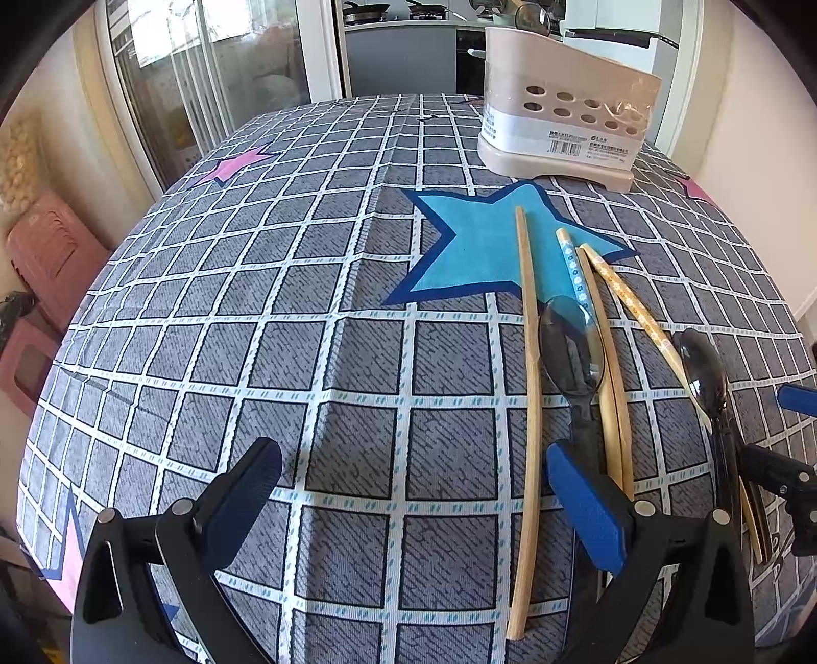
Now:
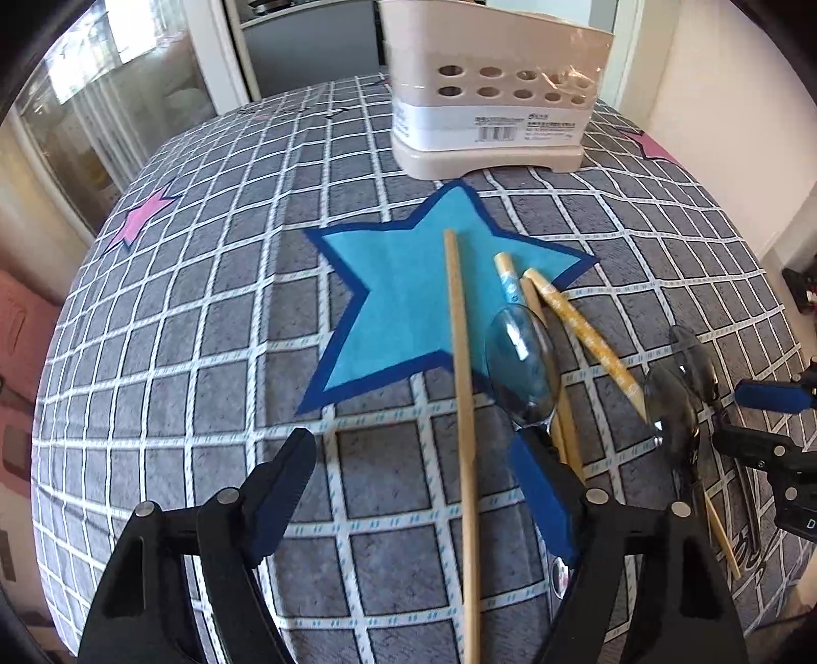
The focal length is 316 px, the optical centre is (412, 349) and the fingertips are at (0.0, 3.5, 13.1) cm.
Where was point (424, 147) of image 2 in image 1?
[506, 148]
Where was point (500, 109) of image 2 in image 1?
[569, 127]
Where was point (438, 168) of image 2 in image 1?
[515, 168]
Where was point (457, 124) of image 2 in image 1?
[535, 134]
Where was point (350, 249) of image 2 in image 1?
[440, 207]
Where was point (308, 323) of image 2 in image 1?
[401, 247]
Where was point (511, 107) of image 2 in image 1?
[578, 127]
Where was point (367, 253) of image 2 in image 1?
[455, 212]
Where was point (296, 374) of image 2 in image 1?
[387, 278]
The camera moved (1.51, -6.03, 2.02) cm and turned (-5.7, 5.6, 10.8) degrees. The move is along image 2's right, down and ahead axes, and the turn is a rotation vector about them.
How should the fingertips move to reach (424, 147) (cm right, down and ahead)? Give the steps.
Match in image 1: (506, 148)
Lens distortion: too large to triangulate
Depth by eye ≈ 17.9 cm
Right of the camera ≈ 0.8 cm
Down from the camera ≈ -13.4 cm
Offset = (right, down, depth) - fingertips = (0.8, -13.4, 17.9) - (0.0, 3.5, 13.1) = (0.8, -16.9, 4.8) cm
Between the fingers? no
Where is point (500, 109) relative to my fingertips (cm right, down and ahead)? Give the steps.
Match in image 1: (569, 127)
Lens distortion: too large to triangulate
Depth by eye ≈ 15.2 cm
Right of the camera ≈ 5.6 cm
Down from the camera ≈ -15.3 cm
Offset = (right, down, depth) - fingertips = (5.6, -15.3, 15.2) - (0.0, 3.5, 13.1) = (5.6, -18.8, 2.1) cm
Between the fingers? no
